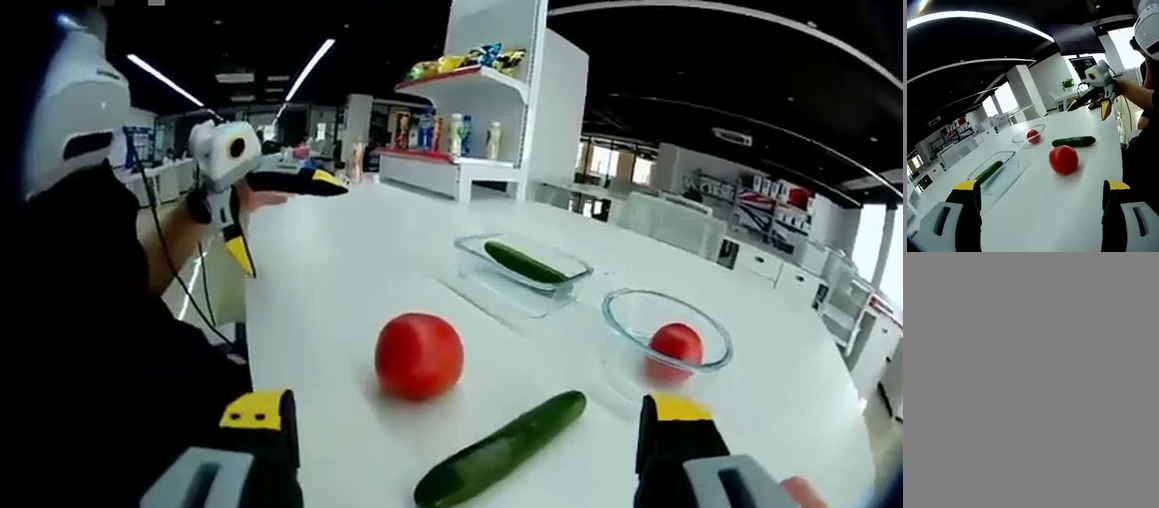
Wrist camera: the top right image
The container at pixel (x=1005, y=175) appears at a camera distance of 35.9 cm.
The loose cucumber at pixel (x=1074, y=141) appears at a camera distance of 33.7 cm.
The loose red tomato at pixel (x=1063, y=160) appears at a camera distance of 23.4 cm.
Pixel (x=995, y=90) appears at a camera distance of 597.7 cm.
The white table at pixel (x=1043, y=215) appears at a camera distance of 16.3 cm.
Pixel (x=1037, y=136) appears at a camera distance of 45.1 cm.
